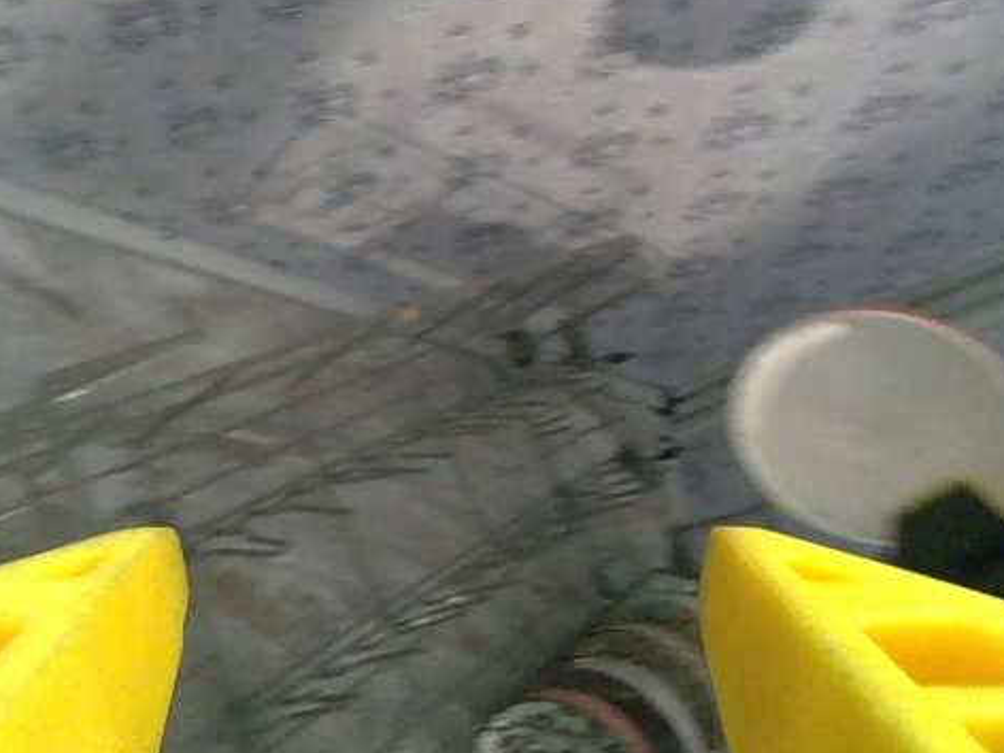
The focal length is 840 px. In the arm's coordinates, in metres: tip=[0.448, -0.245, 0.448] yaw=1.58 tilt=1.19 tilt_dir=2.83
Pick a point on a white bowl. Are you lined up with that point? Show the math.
White bowl: pixel (862, 409)
Going straight down, the gripper lands: left of the picture
Offset right in the picture ~ 0.314 m
Offset up in the picture ~ 0.145 m
Picture right, in the arm's axes = (cos(yaw), sin(yaw)) = (cos(1.58), sin(1.58)) = (-0.009, 1.000)
Picture up, in the arm's axes = (-sin(yaw), cos(yaw)) = (-1.000, -0.009)
Move = offset right * picture right + offset up * picture up = 0.314 * (-0.009, 1.000) + 0.145 * (-1.000, -0.009) = (-0.148, 0.313) m
Goal = tip + move = (0.448, -0.245) + (-0.148, 0.313) = (0.300, 0.068) m
Distance to move = sqrt((-0.148)**2 + 0.313**2) = 0.346 m
Lined up (within 0.02 m)? 0.346 >= 0.02, so no
